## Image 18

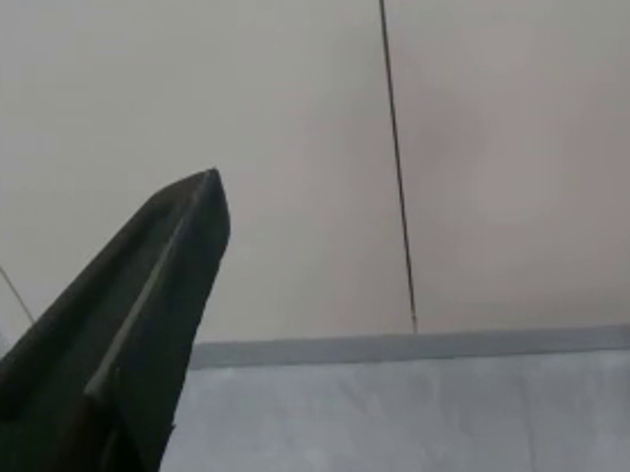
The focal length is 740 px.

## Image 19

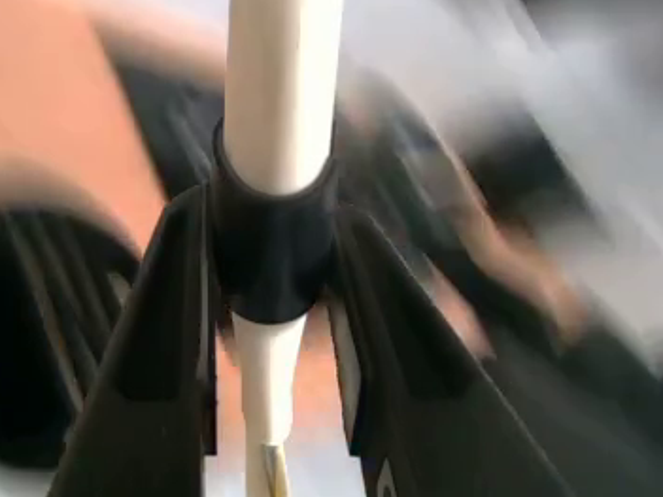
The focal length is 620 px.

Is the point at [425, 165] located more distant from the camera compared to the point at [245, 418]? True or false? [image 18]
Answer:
False
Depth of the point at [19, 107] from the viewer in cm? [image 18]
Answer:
63.7
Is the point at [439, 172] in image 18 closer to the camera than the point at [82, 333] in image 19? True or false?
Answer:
False
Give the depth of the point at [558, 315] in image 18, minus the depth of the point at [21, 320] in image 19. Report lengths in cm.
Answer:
54.4
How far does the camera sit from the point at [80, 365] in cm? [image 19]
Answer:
23.9
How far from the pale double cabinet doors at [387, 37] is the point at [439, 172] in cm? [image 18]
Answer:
14.1
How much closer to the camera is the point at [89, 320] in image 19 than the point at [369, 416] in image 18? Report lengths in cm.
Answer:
63.3
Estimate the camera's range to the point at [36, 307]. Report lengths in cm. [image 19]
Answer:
23.5
